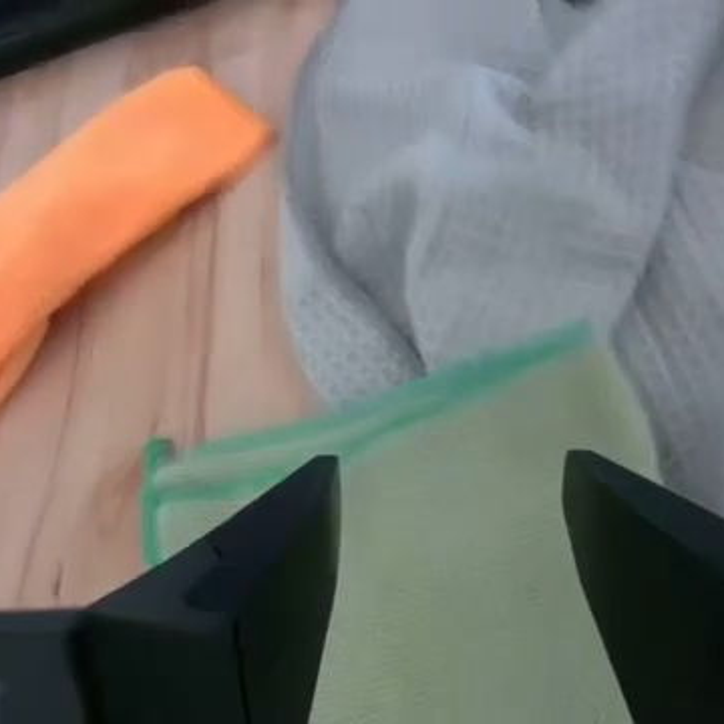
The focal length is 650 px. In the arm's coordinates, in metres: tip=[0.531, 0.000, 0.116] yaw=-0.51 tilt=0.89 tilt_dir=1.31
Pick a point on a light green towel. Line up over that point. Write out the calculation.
Light green towel: at (465, 642)
Going straight down, the gripper lands at: (527, 595)
Error right in the picture ≈ -0.021 m
Error up in the picture ≈ -0.013 m
Picture right, in the arm's axes = (cos(yaw), sin(yaw)) = (cos(-0.51), sin(-0.51)) = (0.873, -0.488)
Picture up, in the arm's axes = (-sin(yaw), cos(yaw)) = (0.488, 0.873)
Move = error right * picture right + error up * picture up = -0.021 * (0.873, -0.488) + (-0.013) * (0.488, 0.873) = (-0.025, -0.001) m
Target = tip + move = (0.531, 0.000) + (-0.025, -0.001) = (0.506, -0.001) m
Length of the move = sqrt((-0.025)^2 + (-0.001)^2) = 0.025 m
Already lined up (within 0.02 m)? 0.025 >= 0.02, so no
